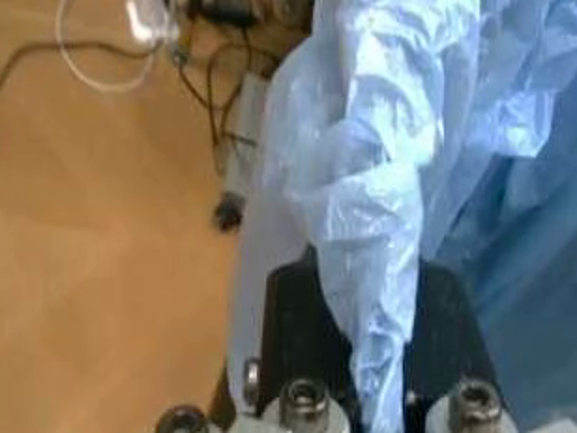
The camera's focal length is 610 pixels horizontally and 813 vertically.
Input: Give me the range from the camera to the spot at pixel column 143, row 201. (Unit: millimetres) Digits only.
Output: 1091
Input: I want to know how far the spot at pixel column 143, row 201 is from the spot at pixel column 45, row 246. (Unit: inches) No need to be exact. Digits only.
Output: 7
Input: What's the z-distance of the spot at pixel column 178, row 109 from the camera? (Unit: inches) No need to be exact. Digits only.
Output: 48
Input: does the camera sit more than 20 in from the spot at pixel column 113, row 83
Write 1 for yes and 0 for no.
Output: 1
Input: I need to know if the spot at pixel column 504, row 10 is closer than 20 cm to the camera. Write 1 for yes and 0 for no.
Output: 1
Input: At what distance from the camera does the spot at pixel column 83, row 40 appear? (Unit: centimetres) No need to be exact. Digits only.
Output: 124
